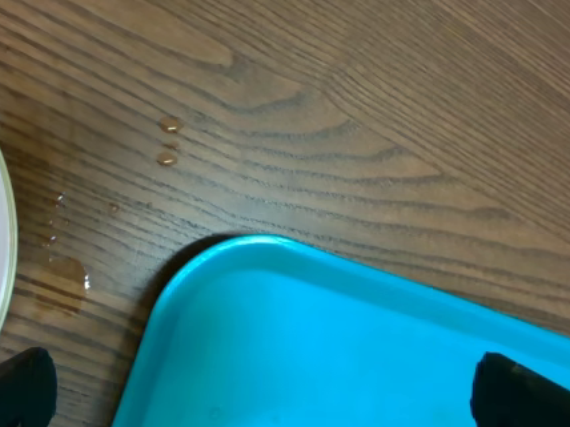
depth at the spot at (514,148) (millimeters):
271
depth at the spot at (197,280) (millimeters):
180
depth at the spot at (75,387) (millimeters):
169
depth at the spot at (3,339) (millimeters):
160
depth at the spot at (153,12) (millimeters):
191
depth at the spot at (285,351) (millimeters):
201
